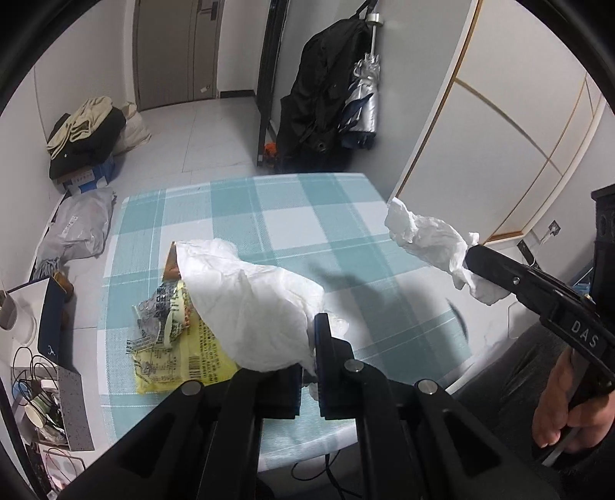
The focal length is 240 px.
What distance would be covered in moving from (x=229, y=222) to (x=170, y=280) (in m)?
0.112

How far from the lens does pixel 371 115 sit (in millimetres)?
395

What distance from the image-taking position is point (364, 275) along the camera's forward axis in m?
0.288

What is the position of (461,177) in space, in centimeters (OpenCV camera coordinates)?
(38.5, -21.2, 46.7)

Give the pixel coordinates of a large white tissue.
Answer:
(254,304)

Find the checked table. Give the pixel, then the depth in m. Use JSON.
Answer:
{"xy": [308, 215], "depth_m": 0.331}

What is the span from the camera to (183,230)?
279 mm

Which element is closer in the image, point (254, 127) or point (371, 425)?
point (371, 425)

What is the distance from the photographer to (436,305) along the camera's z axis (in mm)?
278

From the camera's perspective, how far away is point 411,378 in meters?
0.219

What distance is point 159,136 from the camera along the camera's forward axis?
1.211 metres

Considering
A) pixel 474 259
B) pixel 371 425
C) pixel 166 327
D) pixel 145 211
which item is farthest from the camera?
pixel 145 211

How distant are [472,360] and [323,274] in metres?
0.233

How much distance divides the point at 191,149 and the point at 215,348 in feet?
4.361

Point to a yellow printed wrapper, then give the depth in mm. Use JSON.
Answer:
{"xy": [181, 362], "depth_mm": 174}

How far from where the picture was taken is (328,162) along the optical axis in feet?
1.675

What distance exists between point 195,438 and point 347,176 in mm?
431

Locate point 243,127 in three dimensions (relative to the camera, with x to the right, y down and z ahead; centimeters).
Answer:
(-42.5, -91.1, 138.0)

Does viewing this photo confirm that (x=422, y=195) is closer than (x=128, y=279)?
No

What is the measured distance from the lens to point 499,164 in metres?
0.454

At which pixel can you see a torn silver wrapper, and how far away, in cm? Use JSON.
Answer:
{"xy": [158, 312], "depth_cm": 20.2}
